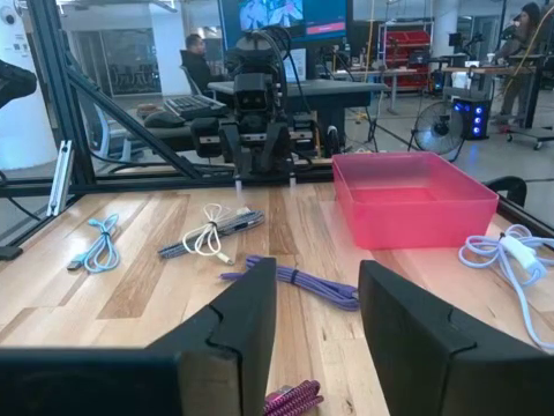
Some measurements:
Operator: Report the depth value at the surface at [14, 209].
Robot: 781 mm, roughly.
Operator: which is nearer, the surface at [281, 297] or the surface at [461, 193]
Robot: Going with the surface at [281, 297].
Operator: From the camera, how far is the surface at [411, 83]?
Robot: 4909 mm from the camera.
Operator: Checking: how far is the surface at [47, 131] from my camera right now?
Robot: Estimated at 3461 mm.
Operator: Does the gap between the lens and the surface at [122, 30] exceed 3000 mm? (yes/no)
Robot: Yes.
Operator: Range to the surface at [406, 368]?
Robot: About 73 mm.
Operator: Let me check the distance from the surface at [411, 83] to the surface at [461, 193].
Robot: Just about 4872 mm.
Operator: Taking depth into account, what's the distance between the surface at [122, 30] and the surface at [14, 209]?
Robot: Straight line: 4619 mm.
